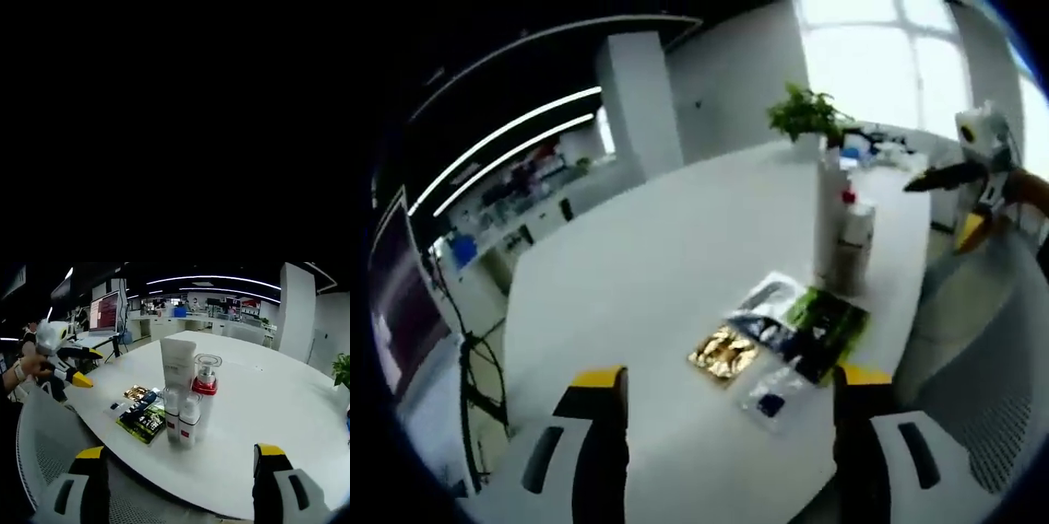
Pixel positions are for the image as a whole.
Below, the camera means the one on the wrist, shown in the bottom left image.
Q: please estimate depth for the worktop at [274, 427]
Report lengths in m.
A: About 0.248 m
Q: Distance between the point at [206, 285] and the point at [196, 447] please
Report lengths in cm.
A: About 607.0 cm
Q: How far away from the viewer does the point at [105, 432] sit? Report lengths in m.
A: About 0.263 m
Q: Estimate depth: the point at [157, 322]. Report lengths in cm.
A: About 278.0 cm
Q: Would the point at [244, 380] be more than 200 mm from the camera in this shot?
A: Yes
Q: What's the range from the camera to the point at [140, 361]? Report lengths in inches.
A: About 22.3 in
